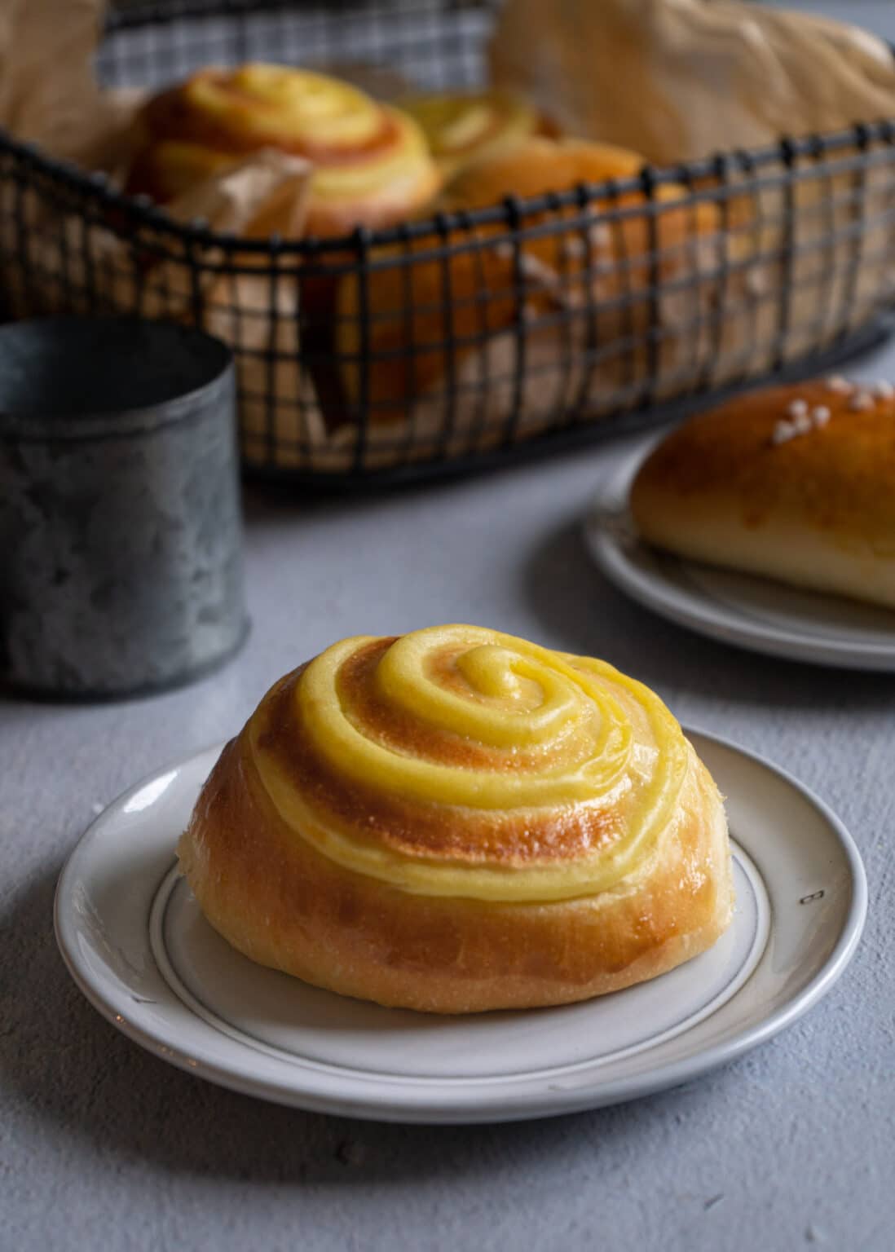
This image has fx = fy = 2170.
[request] How far does the yellow custard swirl located at (472, 765) lie from the point of view of this shot?
a: 10 centimetres b: 43 centimetres c: 21 centimetres d: 5 centimetres
[reply] b
[request] What is the true length of the white ceramic plate located at (469, 1053), not its size in pixels?
a: 9 centimetres b: 15 centimetres
[reply] b
[request] Where along the depth axis is the white ceramic plate located at (469, 1053), counting from the camera?
a: 25 centimetres b: 42 centimetres c: 15 centimetres
[reply] b
[request] Quick question, how long is the yellow custard swirl located at (472, 765)?
a: 9 centimetres b: 18 centimetres
[reply] a
[request] In the actual world, the white ceramic plate located at (469, 1053) is how far from the yellow custard swirl located at (472, 765)?
a: 6 centimetres b: 3 centimetres
[reply] a
